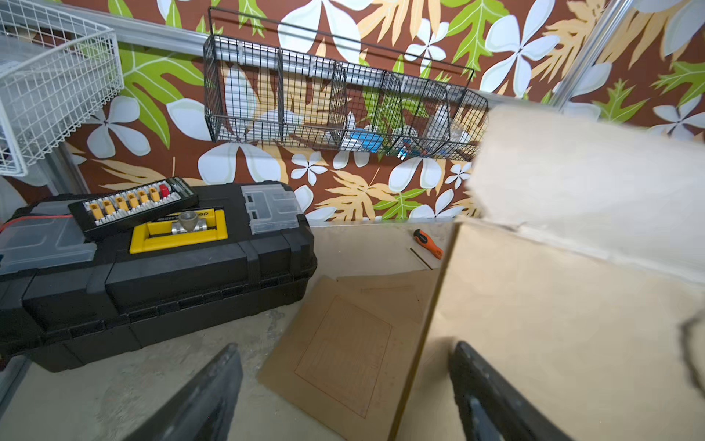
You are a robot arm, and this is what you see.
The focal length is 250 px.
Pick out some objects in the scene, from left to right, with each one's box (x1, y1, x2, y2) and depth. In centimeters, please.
- black toolbox: [0, 182, 317, 372], 32.7 cm
- black parallel charging board: [69, 177, 198, 240], 33.6 cm
- black wire basket: [204, 32, 488, 161], 50.3 cm
- flat cardboard sheet: [259, 270, 438, 440], 45.8 cm
- flat cardboard sheet: [397, 221, 705, 441], 8.5 cm
- orange screwdriver: [413, 229, 444, 260], 74.4 cm

